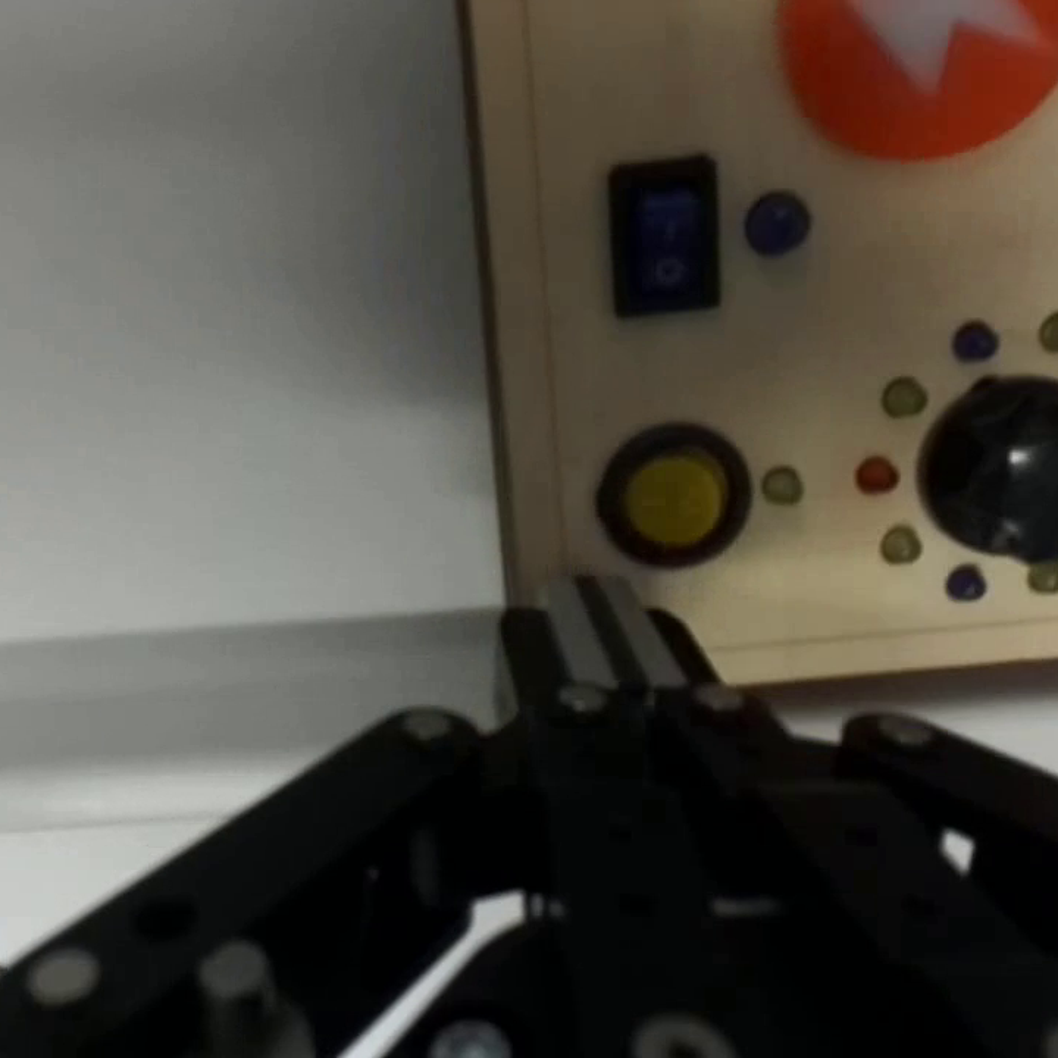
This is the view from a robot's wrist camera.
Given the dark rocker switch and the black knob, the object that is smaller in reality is the dark rocker switch.
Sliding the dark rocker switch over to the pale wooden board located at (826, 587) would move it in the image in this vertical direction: down.
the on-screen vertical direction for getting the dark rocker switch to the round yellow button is down
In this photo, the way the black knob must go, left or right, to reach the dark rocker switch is left.
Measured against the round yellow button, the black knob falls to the right in the image.
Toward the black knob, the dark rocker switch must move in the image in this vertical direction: down.
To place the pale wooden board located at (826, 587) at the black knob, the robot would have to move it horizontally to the right in the image.
